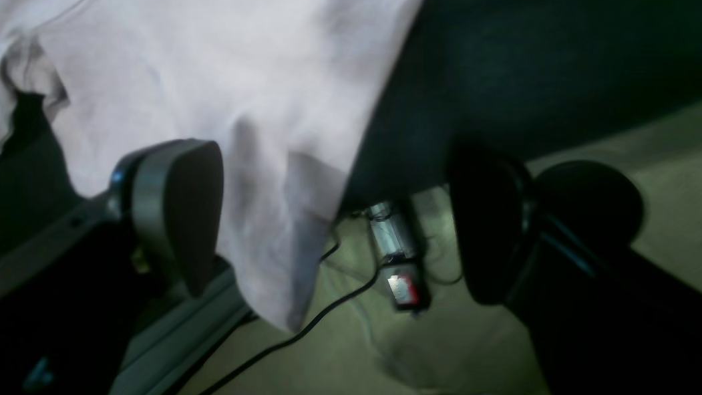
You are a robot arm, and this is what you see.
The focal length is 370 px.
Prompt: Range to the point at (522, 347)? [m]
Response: about 0.864 m

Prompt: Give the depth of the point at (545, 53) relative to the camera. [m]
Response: about 0.107 m

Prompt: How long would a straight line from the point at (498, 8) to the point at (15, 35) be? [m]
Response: about 0.221 m

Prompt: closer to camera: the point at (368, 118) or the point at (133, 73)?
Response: the point at (368, 118)

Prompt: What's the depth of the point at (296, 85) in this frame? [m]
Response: about 0.131 m

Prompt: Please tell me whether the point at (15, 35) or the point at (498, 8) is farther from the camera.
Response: the point at (15, 35)

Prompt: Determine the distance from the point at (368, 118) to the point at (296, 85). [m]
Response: about 0.029 m

